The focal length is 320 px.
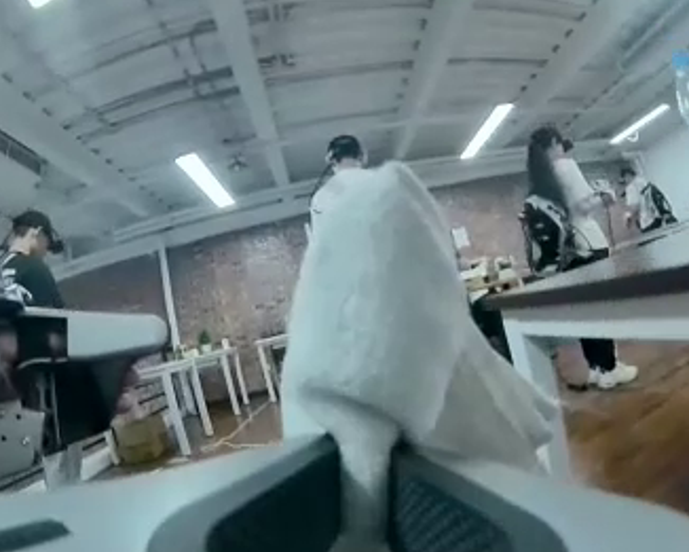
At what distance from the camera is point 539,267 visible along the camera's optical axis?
5.383 ft

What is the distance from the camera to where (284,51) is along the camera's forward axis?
225.9 cm

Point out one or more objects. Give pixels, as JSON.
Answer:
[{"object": "cloth", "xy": [377, 350]}]

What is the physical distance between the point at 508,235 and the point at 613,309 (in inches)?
183.74

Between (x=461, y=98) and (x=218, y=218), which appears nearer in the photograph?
(x=461, y=98)

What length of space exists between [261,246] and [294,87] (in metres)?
2.181

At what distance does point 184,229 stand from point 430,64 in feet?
12.171

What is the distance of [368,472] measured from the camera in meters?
0.094

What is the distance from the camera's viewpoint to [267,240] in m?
4.321

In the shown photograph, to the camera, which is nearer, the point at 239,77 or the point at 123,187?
the point at 239,77

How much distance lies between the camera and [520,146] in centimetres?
424.3

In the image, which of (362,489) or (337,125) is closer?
(362,489)

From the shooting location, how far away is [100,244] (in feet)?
13.575

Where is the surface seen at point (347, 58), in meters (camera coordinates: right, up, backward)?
(0.005, 1.914, -2.482)

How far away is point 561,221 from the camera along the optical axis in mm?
1391

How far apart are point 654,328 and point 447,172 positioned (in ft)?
15.397

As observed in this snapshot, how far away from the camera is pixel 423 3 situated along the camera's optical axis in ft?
6.504

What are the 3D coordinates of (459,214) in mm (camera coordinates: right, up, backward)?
(1684, 904, -4441)
